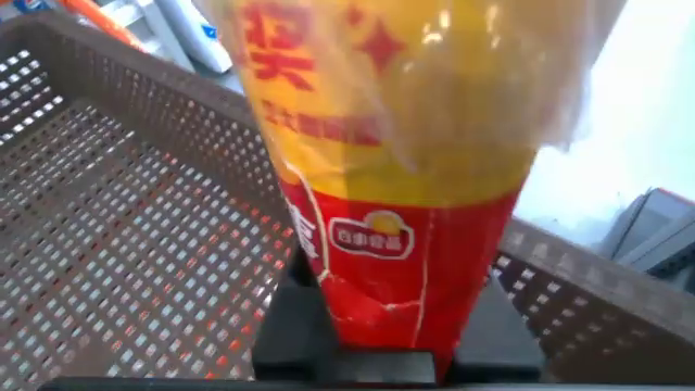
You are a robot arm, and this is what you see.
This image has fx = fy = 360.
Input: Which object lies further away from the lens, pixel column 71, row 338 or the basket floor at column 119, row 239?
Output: the basket floor at column 119, row 239
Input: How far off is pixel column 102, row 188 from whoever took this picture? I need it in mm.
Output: 306 mm
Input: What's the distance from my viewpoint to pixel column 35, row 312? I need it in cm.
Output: 25.3 cm
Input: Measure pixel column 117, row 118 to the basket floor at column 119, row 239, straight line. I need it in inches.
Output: 5.4 in
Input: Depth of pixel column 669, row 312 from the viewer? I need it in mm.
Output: 135 mm
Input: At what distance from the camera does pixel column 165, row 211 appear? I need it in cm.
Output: 28.5 cm
